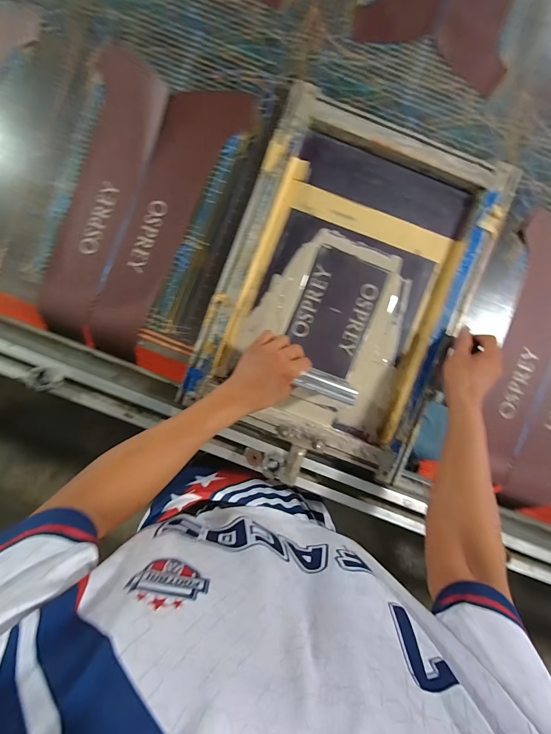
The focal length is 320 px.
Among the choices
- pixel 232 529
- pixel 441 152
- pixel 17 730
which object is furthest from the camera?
pixel 441 152

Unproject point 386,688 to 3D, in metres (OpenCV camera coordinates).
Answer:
(0.070, 0.203, 0.203)

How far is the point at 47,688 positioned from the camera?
152mm

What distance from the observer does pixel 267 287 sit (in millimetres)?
540

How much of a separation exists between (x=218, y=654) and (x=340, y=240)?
0.535m

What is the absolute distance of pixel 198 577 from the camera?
251mm

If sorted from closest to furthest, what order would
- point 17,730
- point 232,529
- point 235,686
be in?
point 17,730, point 235,686, point 232,529

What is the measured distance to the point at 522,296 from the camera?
547 millimetres

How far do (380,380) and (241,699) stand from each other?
45.5 centimetres

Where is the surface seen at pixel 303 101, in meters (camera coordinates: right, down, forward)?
(0.044, -0.417, 0.505)

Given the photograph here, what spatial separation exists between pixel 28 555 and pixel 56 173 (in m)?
0.573

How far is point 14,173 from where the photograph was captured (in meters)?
0.524

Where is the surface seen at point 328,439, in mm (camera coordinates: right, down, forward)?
(86, 118, 525)

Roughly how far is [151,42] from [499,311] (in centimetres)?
72.4

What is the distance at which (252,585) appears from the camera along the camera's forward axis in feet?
0.853

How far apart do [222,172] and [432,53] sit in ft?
1.292

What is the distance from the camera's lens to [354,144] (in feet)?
1.713

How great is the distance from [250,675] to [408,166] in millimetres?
652

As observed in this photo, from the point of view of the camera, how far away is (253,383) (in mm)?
410

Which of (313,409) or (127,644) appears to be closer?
(127,644)

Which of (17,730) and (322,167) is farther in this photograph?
(322,167)

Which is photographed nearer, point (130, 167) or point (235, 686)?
point (235, 686)

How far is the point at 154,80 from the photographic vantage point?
1.690 feet
